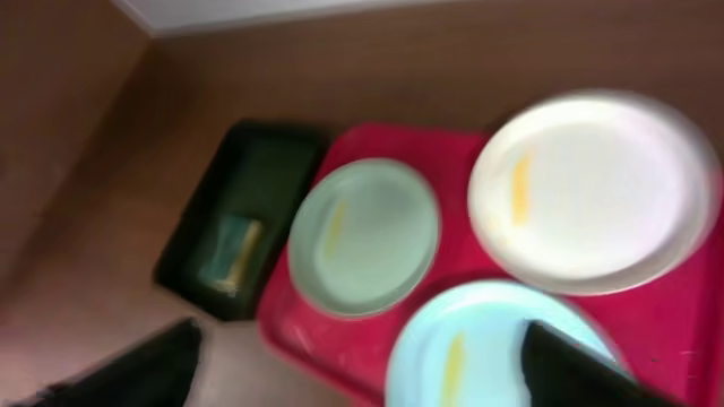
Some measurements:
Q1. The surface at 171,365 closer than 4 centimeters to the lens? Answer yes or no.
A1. No.

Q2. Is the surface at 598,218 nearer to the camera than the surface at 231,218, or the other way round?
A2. The surface at 598,218.

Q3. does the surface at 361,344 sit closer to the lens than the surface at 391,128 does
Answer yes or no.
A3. Yes.

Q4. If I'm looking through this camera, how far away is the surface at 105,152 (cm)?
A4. Roughly 81.9 centimeters.

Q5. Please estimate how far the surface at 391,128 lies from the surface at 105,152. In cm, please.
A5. Roughly 70.4 centimeters.

